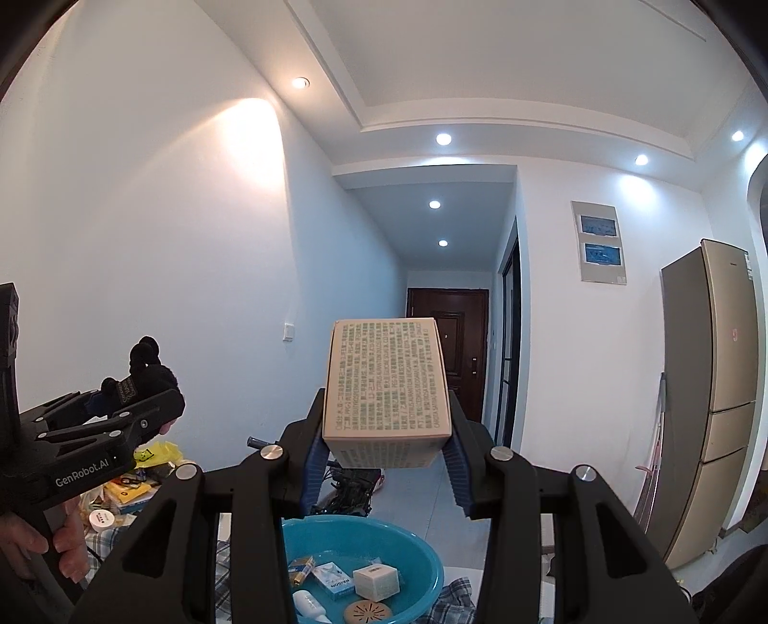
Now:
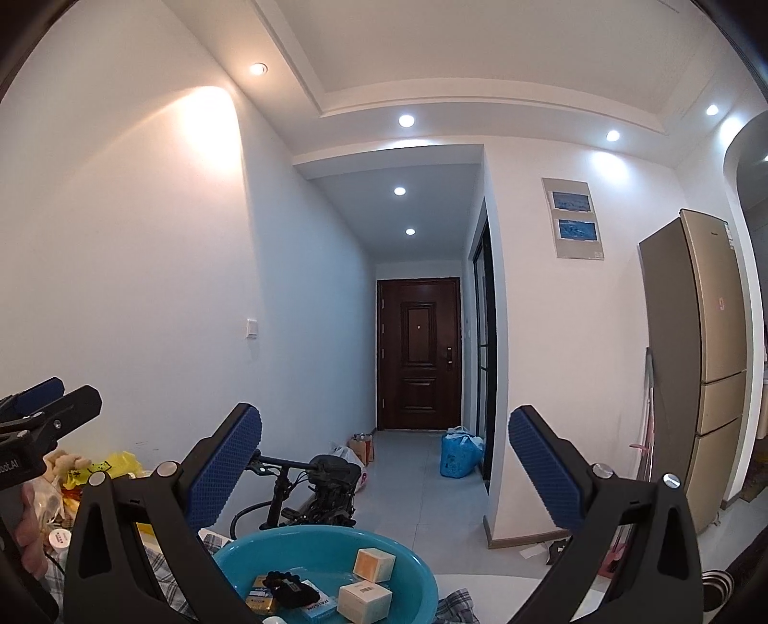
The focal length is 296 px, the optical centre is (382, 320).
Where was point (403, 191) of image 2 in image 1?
[438, 205]
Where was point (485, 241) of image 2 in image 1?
[515, 258]
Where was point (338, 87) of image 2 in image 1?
[378, 102]
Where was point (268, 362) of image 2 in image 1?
[301, 363]
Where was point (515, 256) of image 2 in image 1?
[541, 277]
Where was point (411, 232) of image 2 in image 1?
[443, 243]
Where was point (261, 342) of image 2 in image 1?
[297, 345]
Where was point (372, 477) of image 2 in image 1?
[390, 479]
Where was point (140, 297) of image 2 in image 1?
[188, 299]
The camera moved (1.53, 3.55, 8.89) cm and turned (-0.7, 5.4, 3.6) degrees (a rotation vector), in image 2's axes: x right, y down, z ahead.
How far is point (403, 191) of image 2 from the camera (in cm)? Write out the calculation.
Match in image 1: (438, 205)
Lens distortion: too large to triangulate
Depth ≈ 227.0 cm
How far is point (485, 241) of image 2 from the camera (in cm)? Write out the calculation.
Match in image 1: (515, 258)
Lens distortion: too large to triangulate
Depth ≈ 239.3 cm
